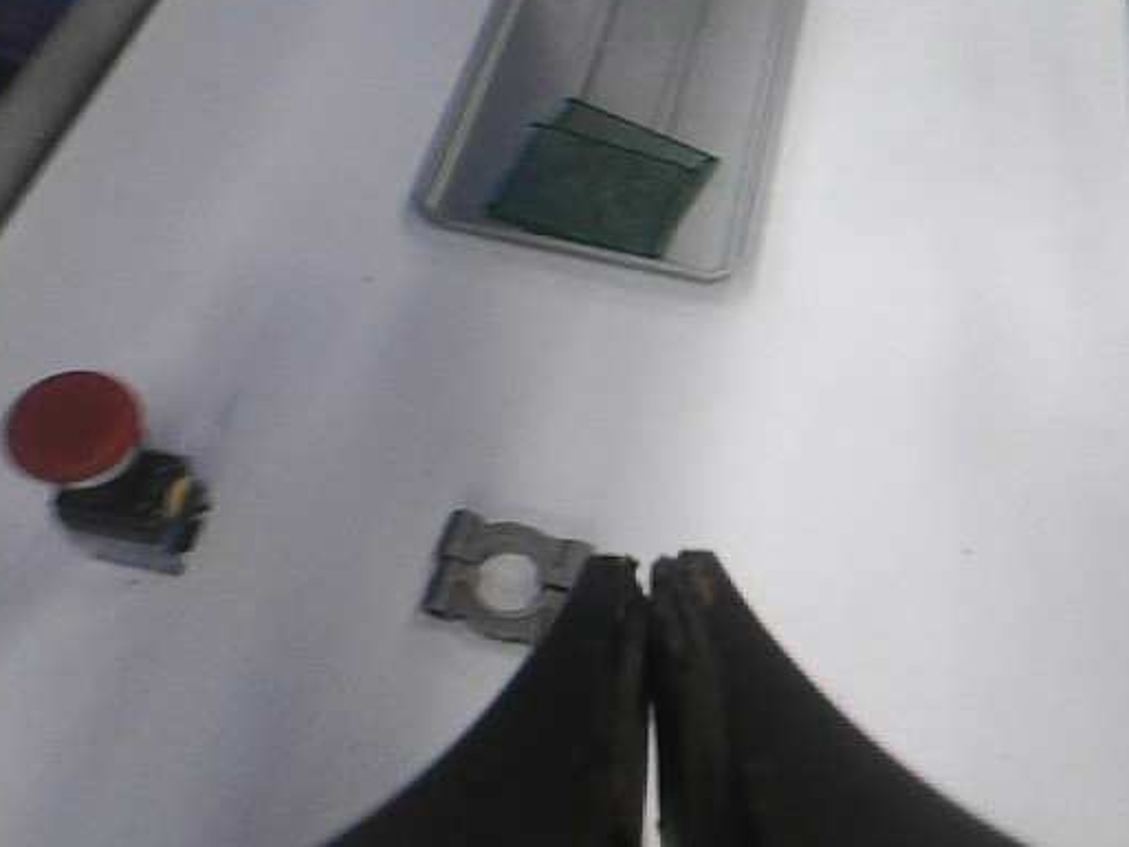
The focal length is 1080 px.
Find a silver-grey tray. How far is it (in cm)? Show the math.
Location: (665, 23)
Edges: (473, 57), (776, 122)
Size in pixels = √((776 − 473)² + (122 − 57)²) = 310 px
Real size ≈ 14.9 cm
Distance = focal length × real size / size in pixels = 1080 × 14.9 / 310 = 51.9 cm
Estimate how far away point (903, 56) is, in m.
0.55
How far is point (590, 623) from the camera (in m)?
0.10
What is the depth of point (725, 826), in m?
0.08
